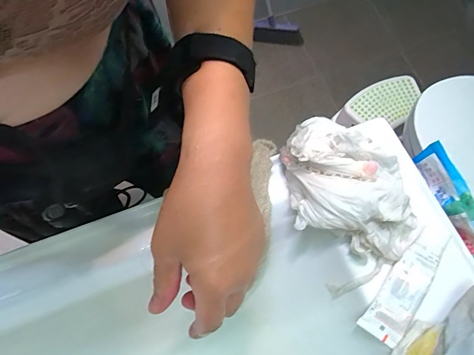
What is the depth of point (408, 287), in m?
0.36
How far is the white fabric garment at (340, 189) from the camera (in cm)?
37.3
